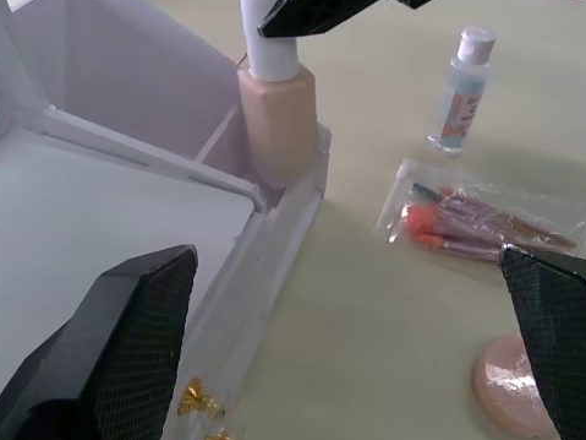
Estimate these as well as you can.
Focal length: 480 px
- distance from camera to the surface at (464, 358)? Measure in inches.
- 11.1 inches
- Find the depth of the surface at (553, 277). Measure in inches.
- 3.2 inches
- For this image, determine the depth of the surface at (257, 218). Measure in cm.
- 20.3 centimetres
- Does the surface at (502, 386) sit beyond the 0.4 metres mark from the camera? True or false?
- false
